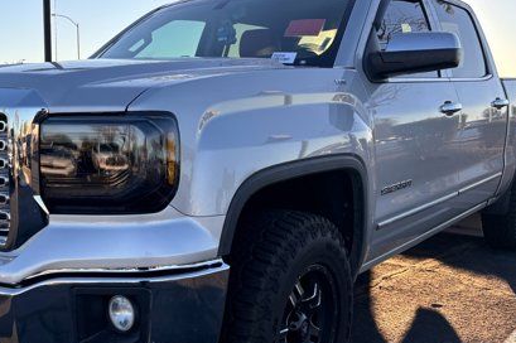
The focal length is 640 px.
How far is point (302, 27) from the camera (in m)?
3.189
